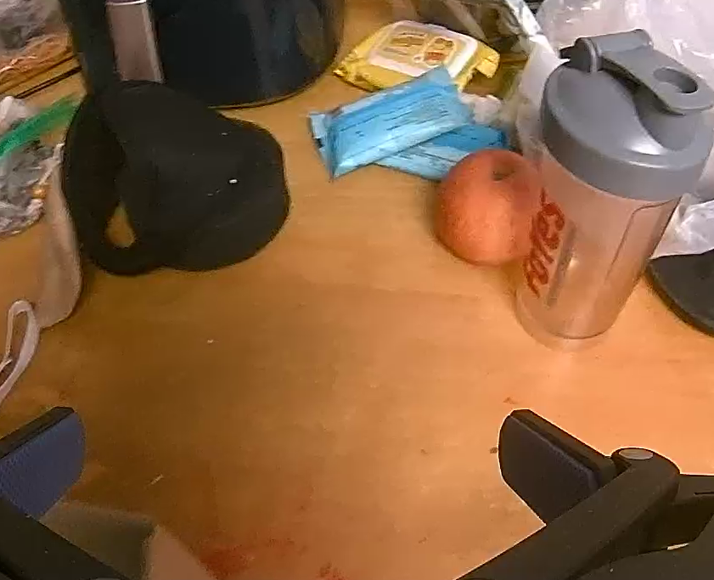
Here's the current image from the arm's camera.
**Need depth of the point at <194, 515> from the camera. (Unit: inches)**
13.0 inches

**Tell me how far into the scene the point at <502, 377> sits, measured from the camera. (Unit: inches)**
14.9 inches

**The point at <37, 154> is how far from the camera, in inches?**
19.5 inches

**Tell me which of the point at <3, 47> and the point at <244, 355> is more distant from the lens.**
The point at <3, 47>

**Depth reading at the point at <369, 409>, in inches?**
14.5 inches

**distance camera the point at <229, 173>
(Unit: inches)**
16.0 inches

